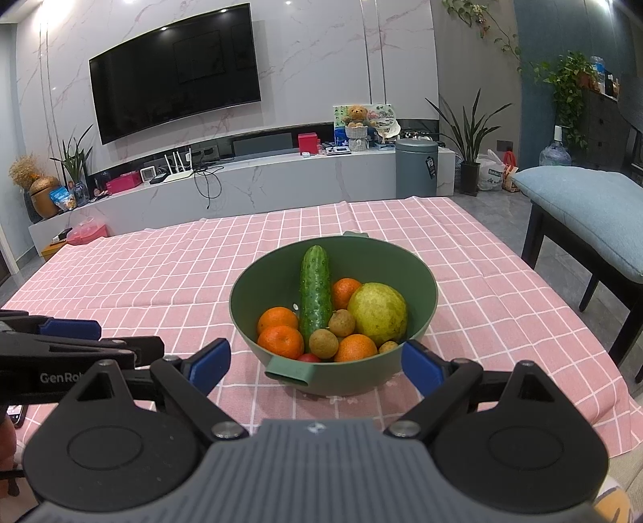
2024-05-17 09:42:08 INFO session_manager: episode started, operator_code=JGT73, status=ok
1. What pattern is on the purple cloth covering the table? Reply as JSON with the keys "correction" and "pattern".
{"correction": "The cloth is pink, not purple.", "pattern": "white grid lines"}
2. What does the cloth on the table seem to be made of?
Woven fabric
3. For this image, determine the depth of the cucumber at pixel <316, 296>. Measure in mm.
312 mm
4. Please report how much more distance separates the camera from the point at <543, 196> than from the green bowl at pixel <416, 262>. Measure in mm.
188 mm
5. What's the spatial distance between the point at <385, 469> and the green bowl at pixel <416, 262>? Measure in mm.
281 mm
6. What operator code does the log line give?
The operator code in the log line is JGT73.
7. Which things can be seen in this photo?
There is a bowl of fruit with a cucumber on a covered table, a wall-mounted TV, potted plants, a cushioned chair, a bin, a router and a black gripper.
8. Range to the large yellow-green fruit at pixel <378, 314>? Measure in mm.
282 mm
